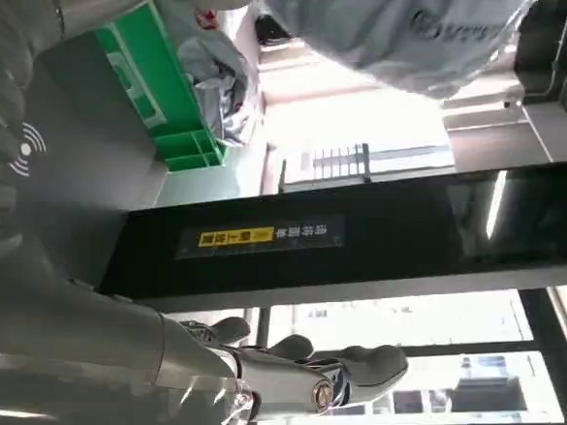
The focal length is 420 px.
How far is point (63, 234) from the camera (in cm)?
46.2
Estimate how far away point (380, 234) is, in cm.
47.0
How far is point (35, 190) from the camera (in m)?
0.425
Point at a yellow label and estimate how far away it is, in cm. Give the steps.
Location: (261, 234)
Edge pixels: (199, 240), (273, 234)
Size in pixels = sqrt((273 - 199)^2 + (240 - 234)^2) = 74 px
Physical size ≈ 9.4 cm
Distance = focal length * physical size / size in pixels = 420 * 9.4 / 74 = 53.4 cm
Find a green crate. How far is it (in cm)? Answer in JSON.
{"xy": [138, 47], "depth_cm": 59.7}
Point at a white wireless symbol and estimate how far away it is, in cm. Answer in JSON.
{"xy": [32, 145], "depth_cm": 42.6}
